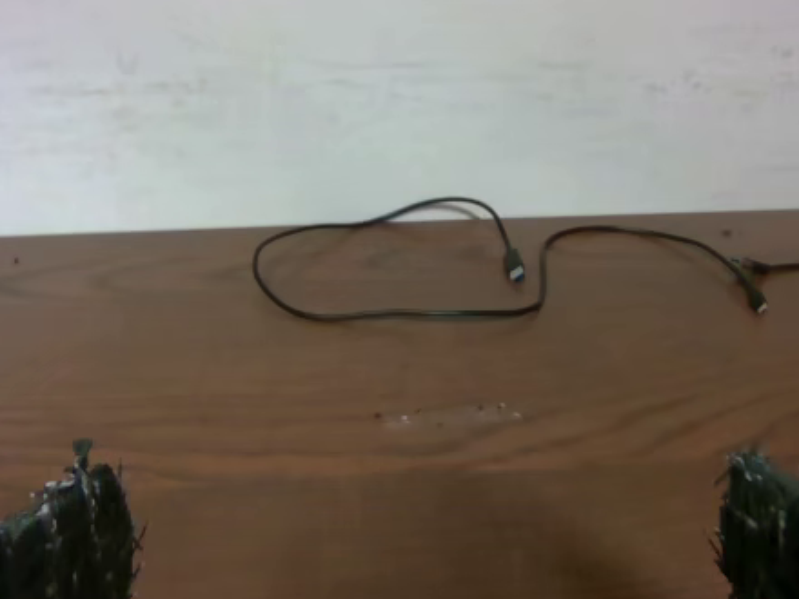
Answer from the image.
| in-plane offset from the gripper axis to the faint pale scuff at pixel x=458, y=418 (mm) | right by 24 and down by 135 |
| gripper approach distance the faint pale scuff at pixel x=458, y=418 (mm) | 226 |
